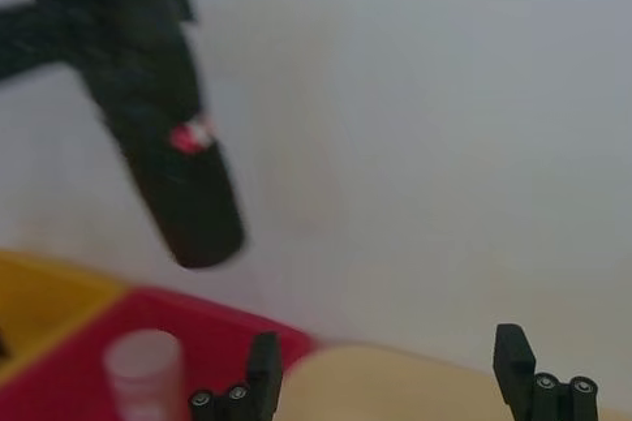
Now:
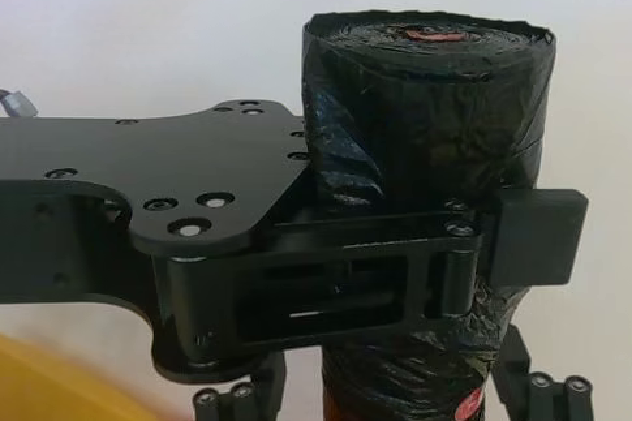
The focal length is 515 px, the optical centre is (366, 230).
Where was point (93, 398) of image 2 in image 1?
[71, 277]
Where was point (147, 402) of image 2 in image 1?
[115, 279]
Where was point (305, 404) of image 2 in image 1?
hidden
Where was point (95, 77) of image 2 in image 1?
hidden
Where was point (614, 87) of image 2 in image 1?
out of view
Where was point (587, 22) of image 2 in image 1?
out of view
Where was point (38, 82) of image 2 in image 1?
out of view
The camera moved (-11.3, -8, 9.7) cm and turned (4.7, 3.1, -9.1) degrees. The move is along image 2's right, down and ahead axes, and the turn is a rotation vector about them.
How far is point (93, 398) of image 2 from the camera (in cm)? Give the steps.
Match in image 1: (71, 277)
Lens distortion: small
Without the rotation = (71, 277) rotated by (-4.7, -3.1, 9.1) degrees = (23, 270)
Disparity in y = 270 - 398 = -128 px
Pixels from centre = 270 - 230 = 40 px
Depth = (focal length * move down - pixels from centre * move ahead) / disparity = (515 * (-8) - 40 * 9.7) / (-128) = (-4120 - 388) / (-128) = -4508 / (-128) = 35.2 cm
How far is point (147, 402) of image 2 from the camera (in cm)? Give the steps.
Match in image 1: (115, 279)
Lens distortion: small
Without the rotation = (115, 279) rotated by (-4.7, -3.1, 9.1) degrees = (69, 280)
Disparity in y = 280 - 402 = -122 px
Pixels from centre = 280 - 230 = 50 px
Depth = (focal length * move down - pixels from centre * move ahead) / disparity = (515 * (-8) - 50 * 9.7) / (-122) = (-4120 - 485) / (-122) = -4605 / (-122) = 37.7 cm
